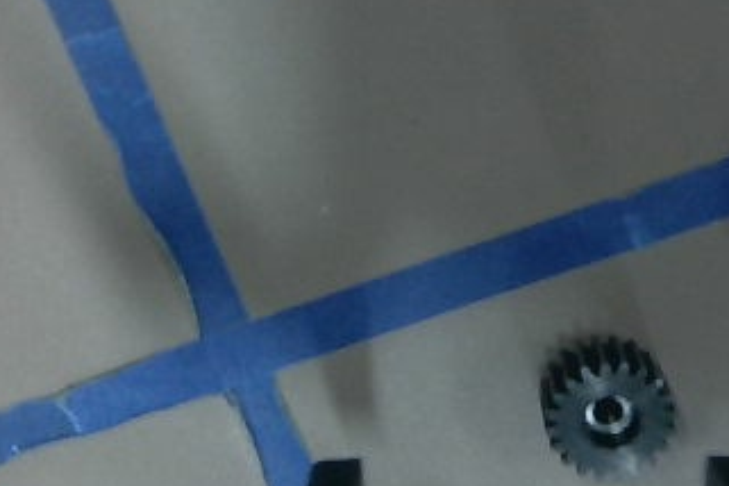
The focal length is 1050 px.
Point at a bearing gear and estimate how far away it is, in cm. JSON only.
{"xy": [609, 412], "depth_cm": 17.5}
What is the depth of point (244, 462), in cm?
18.5
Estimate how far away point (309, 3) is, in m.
0.168
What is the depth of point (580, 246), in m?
0.176
